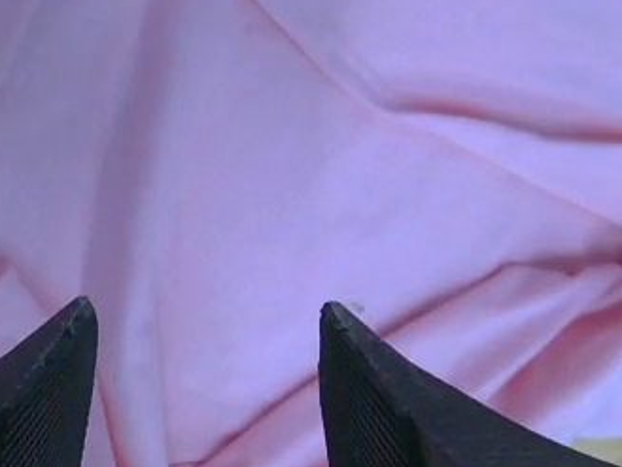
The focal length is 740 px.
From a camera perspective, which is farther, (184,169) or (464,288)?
(464,288)

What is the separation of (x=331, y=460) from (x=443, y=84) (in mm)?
143

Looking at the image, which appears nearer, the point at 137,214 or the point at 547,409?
the point at 137,214

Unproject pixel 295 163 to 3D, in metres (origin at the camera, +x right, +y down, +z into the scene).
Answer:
(-0.005, -0.022, 0.231)

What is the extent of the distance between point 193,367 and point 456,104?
12.3 cm

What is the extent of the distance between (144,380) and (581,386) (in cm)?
15.3

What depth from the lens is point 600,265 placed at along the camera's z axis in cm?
29.6

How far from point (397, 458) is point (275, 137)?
146 mm

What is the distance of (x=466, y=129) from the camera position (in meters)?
0.250

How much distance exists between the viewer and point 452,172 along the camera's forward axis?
25.8 cm

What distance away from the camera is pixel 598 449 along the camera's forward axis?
0.364 meters

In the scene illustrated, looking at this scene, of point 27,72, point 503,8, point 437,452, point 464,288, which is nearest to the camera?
point 437,452

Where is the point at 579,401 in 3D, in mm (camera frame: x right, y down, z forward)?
(94, 59, 274)

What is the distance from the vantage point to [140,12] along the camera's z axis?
0.192 m

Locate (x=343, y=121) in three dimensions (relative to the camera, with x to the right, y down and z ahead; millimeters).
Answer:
(9, -35, 232)

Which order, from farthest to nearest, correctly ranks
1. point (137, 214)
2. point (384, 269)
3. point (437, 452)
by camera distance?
point (384, 269) → point (137, 214) → point (437, 452)

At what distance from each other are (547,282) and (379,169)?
8.5 centimetres

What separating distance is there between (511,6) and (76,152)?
0.466 feet

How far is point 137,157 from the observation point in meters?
0.209

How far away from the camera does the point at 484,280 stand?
0.286m

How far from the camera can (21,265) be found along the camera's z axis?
0.208 m

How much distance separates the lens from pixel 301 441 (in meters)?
0.274
